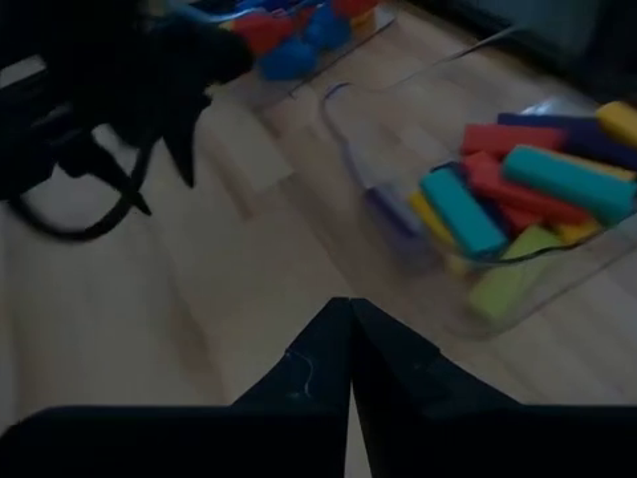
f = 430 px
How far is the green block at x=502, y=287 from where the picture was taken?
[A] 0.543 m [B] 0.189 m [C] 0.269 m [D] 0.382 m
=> C
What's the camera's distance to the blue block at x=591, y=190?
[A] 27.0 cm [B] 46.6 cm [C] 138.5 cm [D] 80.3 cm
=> A
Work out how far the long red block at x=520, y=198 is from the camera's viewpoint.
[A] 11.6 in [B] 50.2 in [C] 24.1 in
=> A
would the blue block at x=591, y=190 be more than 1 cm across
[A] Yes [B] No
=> A
